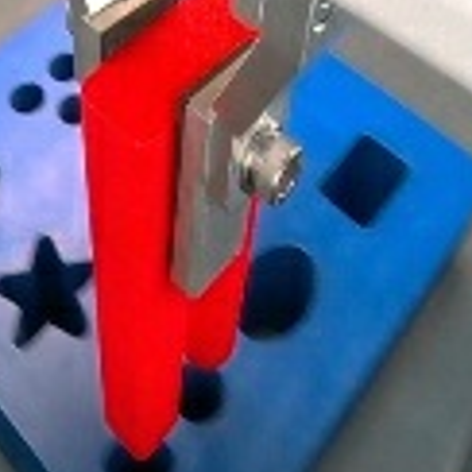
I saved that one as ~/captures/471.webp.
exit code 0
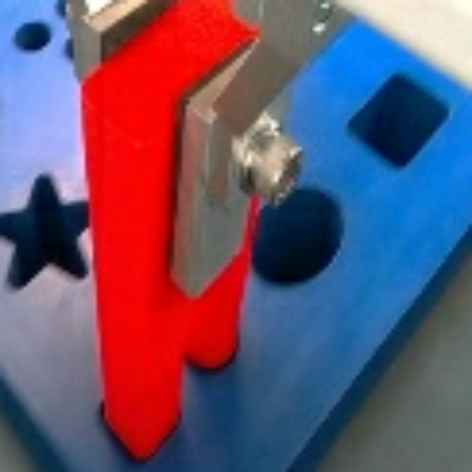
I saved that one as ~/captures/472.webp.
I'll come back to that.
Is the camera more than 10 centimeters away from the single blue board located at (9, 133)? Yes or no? Yes.
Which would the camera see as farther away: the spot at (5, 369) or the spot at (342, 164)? The spot at (342, 164).
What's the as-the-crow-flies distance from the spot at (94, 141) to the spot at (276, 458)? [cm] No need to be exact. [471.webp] 13 centimeters.
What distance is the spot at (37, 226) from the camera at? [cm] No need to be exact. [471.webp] 27 centimeters.
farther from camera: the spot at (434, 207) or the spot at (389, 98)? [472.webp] The spot at (389, 98).
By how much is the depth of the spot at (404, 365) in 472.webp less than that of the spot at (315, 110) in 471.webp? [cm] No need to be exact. 5 centimeters.
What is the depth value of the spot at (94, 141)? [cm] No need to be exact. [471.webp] 13 centimeters.
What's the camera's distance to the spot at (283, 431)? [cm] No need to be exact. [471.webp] 23 centimeters.
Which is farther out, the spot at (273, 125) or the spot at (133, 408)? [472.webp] The spot at (133, 408).
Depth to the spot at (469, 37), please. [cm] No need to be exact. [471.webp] 8 centimeters.
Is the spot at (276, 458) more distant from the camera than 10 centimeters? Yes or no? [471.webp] Yes.
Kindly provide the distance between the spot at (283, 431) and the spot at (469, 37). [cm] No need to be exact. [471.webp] 17 centimeters.
